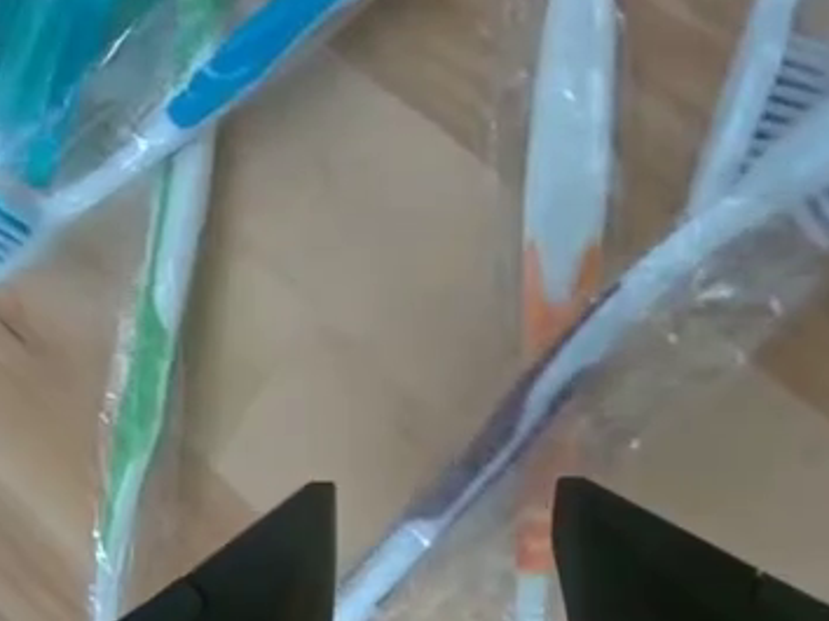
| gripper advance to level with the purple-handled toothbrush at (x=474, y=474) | 1.8 cm |
